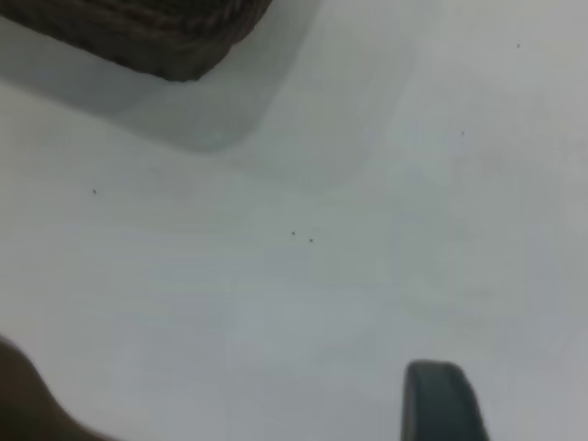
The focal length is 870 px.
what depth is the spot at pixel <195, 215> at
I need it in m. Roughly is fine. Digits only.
0.45
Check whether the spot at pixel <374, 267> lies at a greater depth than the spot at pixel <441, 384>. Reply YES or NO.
YES
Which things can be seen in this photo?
A woven basket-like object, a pale surface with dark specks, and dark gripper parts
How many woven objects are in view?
Just one
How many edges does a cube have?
Twelve edges
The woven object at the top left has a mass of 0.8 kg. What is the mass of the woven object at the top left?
0.8 kg
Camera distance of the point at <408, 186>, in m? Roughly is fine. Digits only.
0.47
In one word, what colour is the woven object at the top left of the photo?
Brown
